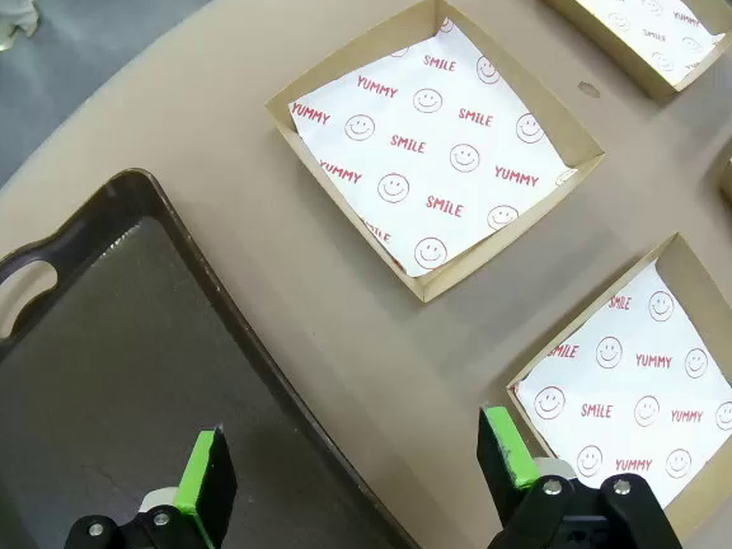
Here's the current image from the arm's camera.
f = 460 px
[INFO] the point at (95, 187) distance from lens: 11 in
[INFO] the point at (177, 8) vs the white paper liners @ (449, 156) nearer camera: the white paper liners @ (449, 156)
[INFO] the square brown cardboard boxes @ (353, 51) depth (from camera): 10 in
